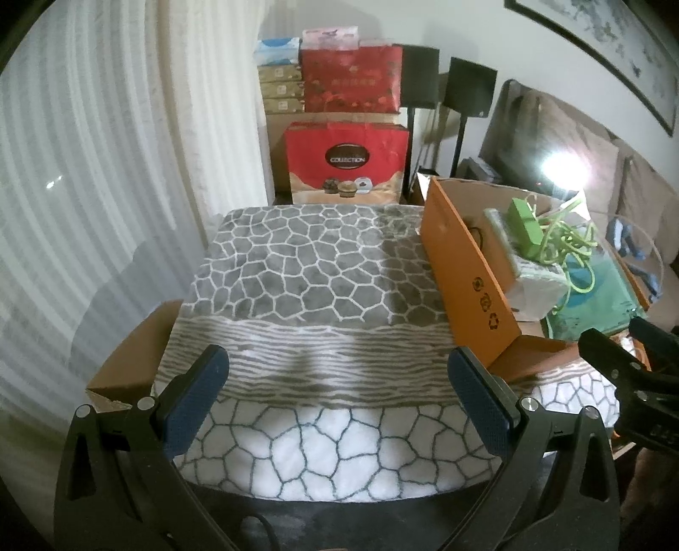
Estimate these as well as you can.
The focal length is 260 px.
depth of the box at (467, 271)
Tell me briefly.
The depth of the box at (467, 271) is 22.1 centimeters.
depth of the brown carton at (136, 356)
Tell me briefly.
The depth of the brown carton at (136, 356) is 38.2 centimeters.
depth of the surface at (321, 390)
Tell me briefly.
The depth of the surface at (321, 390) is 21.8 centimeters.
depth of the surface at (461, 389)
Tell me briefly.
The depth of the surface at (461, 389) is 9.1 centimeters.
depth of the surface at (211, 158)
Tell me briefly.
The depth of the surface at (211, 158) is 38.2 centimeters.
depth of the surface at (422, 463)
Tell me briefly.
The depth of the surface at (422, 463) is 16.4 centimeters.
